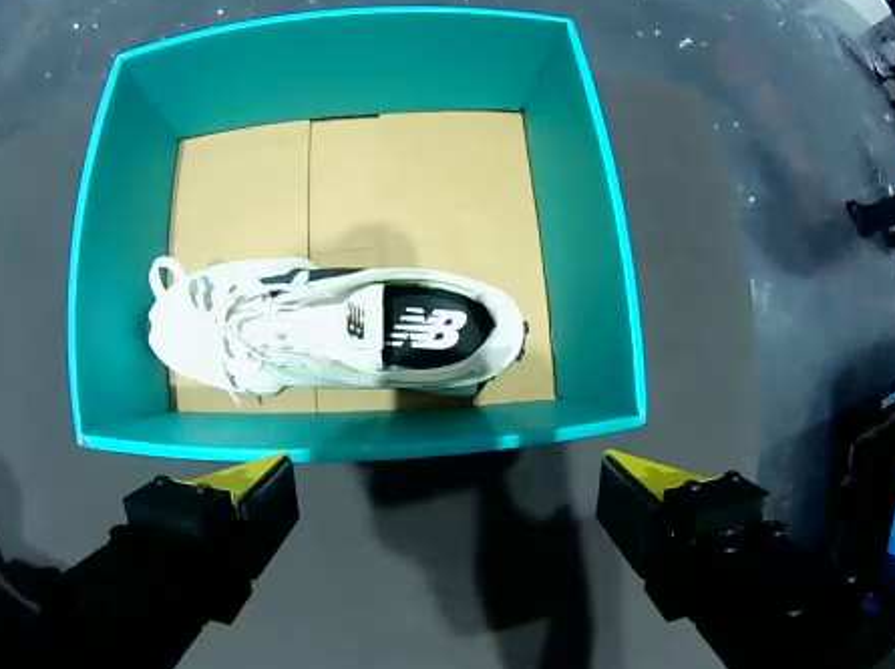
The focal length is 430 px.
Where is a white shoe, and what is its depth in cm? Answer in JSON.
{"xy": [328, 328], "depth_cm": 25.4}
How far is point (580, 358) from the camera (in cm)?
31.8
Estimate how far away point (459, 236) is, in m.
0.38
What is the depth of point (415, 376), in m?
0.26
